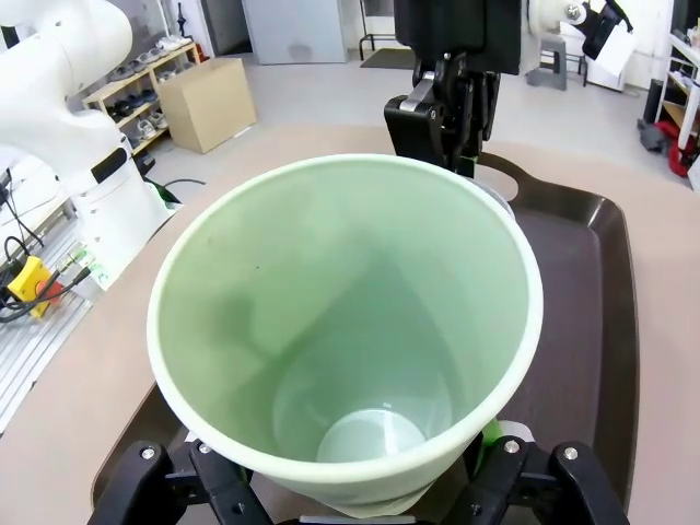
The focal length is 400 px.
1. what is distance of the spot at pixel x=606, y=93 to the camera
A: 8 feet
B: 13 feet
A
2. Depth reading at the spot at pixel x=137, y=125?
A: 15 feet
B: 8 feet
B
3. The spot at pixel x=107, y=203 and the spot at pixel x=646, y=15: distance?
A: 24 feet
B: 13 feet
B
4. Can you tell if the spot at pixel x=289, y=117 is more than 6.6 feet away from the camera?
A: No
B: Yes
B
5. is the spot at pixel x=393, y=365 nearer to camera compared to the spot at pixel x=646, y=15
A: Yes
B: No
A
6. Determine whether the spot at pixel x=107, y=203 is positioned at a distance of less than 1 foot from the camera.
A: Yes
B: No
B
